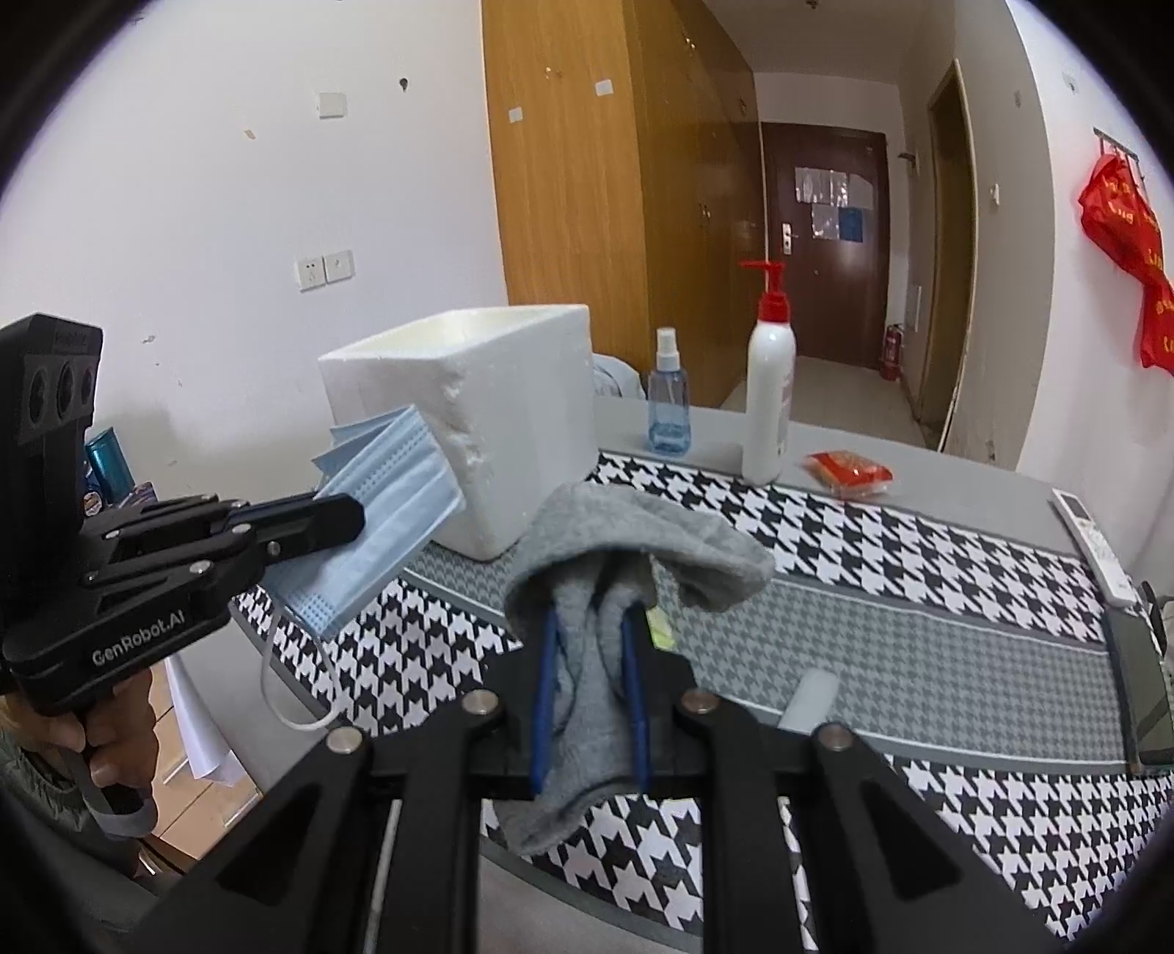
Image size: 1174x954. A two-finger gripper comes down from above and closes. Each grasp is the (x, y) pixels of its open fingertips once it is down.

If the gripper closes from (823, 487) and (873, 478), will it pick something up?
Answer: Yes

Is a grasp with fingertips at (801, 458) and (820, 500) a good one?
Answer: No

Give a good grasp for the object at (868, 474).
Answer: [[818, 483], [894, 488]]

